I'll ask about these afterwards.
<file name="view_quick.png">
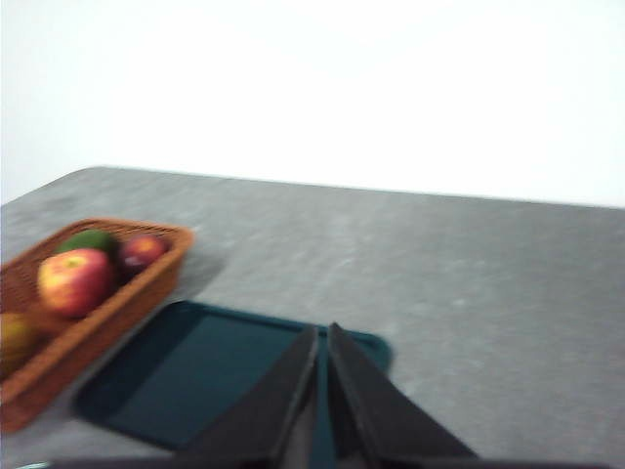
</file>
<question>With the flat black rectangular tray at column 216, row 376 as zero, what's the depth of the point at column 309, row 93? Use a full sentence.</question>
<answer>The depth of the point at column 309, row 93 exceeds that of the flat black rectangular tray at column 216, row 376 by 31.3 cm.</answer>
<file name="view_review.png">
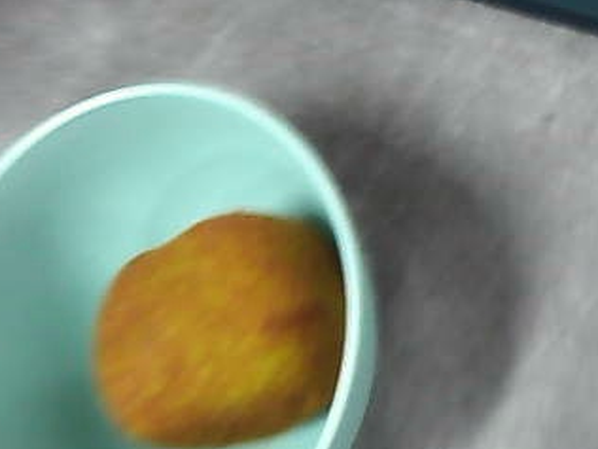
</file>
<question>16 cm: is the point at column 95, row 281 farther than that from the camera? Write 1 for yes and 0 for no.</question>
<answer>1</answer>
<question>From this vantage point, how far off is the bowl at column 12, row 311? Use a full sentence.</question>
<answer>The z-distance from the camera to the bowl at column 12, row 311 is 23.5 cm.</answer>
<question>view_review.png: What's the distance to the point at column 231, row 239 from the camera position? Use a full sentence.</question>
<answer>The point at column 231, row 239 is at a depth of 20.3 cm.</answer>
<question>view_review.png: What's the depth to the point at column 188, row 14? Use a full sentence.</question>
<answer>From the lens, the point at column 188, row 14 is about 28.9 cm away.</answer>
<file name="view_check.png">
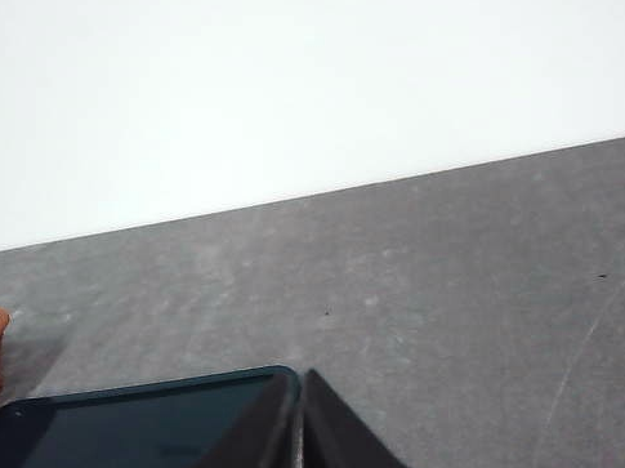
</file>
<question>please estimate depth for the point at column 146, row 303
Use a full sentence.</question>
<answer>Seen from the camera, the point at column 146, row 303 lies at a depth of 60.4 cm.</answer>
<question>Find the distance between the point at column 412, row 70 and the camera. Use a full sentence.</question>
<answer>From where the picture was taken, the point at column 412, row 70 is about 69.8 cm away.</answer>
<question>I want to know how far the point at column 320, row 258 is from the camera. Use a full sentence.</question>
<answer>The distance from the camera to the point at column 320, row 258 is 60.6 cm.</answer>
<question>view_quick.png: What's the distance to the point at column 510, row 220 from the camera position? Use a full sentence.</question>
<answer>The camera sees the point at column 510, row 220 at a depth of 64.2 cm.</answer>
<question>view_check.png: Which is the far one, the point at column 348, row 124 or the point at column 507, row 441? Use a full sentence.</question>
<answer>Comparing the point at column 507, row 441 and the point at column 348, row 124, the more distant object is the point at column 348, row 124.</answer>
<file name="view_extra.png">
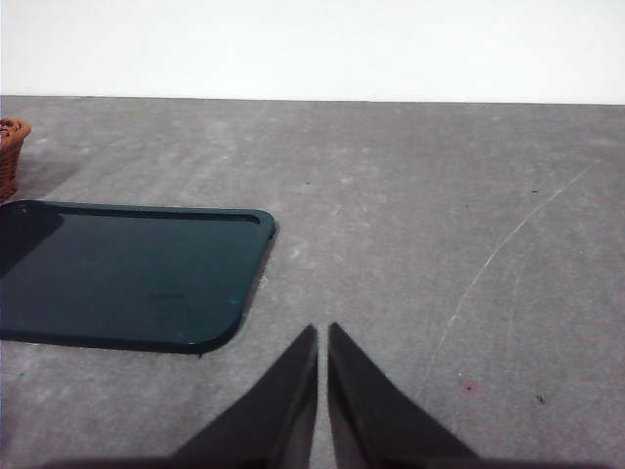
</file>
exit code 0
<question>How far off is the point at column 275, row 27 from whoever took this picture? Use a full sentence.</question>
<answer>The depth of the point at column 275, row 27 is 65.8 cm.</answer>
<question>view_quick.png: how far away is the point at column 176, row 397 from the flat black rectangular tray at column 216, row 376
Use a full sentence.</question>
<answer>The segment joining the flat black rectangular tray at column 216, row 376 and the point at column 176, row 397 has a length of 3.9 cm.</answer>
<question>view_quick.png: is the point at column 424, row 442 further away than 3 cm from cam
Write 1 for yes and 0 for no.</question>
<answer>1</answer>
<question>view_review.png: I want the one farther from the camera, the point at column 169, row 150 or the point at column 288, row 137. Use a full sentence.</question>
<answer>Out of the point at column 169, row 150 and the point at column 288, row 137, the one further from the camera is the point at column 169, row 150.</answer>
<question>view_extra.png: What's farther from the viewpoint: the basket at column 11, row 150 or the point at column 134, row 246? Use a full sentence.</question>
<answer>For the basket at column 11, row 150 versus the point at column 134, row 246, the deeper object is the basket at column 11, row 150.</answer>
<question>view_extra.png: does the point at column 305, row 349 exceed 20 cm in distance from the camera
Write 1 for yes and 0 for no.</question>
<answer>0</answer>
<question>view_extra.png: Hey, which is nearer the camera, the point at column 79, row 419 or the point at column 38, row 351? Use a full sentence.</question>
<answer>Of the point at column 79, row 419 and the point at column 38, row 351, the one in front from the camera's view is the point at column 79, row 419.</answer>
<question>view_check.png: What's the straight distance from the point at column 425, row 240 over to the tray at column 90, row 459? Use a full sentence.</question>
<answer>As the crow flies, the point at column 425, row 240 to the tray at column 90, row 459 is 36.3 cm.</answer>
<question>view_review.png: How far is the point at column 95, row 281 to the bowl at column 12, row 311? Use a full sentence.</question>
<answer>Between the point at column 95, row 281 and the bowl at column 12, row 311, the distance is 2.4 cm.</answer>
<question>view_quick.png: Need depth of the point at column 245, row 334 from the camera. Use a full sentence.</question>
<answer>The range from the camera to the point at column 245, row 334 is 46.8 cm.</answer>
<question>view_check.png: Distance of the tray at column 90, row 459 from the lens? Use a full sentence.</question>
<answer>Along the camera's viewing axis, the tray at column 90, row 459 is 40.7 cm out.</answer>
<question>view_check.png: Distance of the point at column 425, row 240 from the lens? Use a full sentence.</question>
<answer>The range from the camera to the point at column 425, row 240 is 59.0 cm.</answer>
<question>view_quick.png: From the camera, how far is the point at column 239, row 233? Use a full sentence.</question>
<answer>In camera coordinates, the point at column 239, row 233 has a depth of 67.3 cm.</answer>
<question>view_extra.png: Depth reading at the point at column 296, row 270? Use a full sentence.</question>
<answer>The camera is separated from the point at column 296, row 270 by 33.9 cm.</answer>
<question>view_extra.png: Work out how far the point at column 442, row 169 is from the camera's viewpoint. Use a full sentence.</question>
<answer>The photo places the point at column 442, row 169 at a depth of 48.1 cm.</answer>
